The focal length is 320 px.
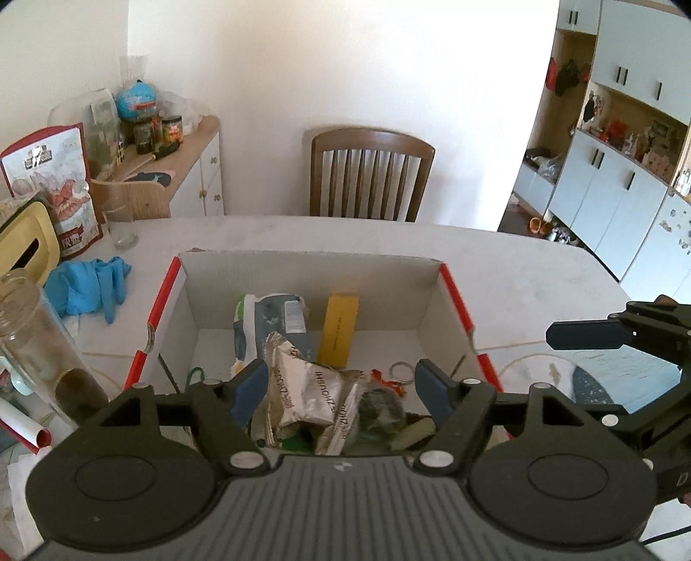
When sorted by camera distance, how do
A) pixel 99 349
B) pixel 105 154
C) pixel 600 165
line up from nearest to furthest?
pixel 99 349 → pixel 105 154 → pixel 600 165

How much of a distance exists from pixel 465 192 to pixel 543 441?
1.419m

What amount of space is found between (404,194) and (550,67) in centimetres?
243.6

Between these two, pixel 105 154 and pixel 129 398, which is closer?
pixel 129 398

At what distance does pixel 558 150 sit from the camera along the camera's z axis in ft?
7.665

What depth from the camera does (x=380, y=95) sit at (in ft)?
3.229

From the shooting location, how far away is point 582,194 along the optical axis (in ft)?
6.275

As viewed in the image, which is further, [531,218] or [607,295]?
[531,218]

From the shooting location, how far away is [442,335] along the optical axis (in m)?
0.318

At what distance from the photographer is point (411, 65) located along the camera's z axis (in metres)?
0.915

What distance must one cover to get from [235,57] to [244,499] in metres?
1.145

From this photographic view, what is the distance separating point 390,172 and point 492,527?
119.2cm

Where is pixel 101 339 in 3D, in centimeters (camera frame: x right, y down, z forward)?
(-29.7, 6.4, 31.6)

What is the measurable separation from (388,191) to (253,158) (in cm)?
51.5

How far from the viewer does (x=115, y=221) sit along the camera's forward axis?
412mm

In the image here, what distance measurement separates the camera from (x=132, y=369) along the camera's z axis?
0.612ft

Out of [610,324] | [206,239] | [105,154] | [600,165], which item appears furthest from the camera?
[600,165]

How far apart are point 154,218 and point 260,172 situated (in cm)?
65.0

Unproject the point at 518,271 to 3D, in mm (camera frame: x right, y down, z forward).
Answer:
(321, -29, 525)

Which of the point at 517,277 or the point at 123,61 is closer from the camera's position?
the point at 517,277

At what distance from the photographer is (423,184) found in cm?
112.5

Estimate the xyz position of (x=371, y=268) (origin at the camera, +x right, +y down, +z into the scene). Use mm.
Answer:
(30, -19, 324)

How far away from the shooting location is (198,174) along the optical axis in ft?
2.433
